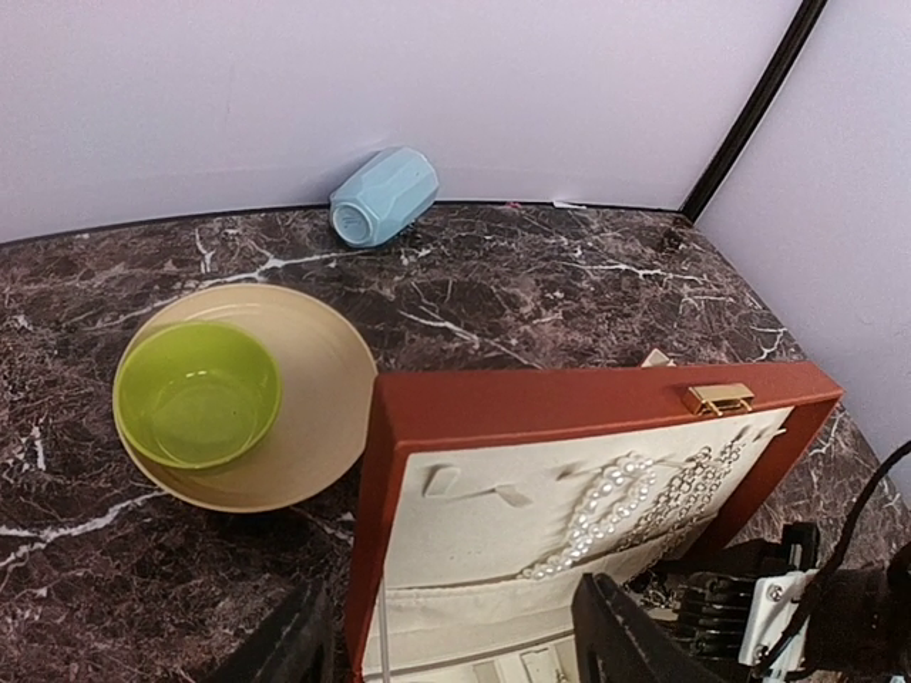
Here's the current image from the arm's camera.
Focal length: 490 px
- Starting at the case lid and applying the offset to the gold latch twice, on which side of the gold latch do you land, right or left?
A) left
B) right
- B) right
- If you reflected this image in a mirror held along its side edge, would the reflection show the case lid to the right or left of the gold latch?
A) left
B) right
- B) right
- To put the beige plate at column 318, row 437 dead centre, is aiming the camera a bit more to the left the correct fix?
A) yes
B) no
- A) yes
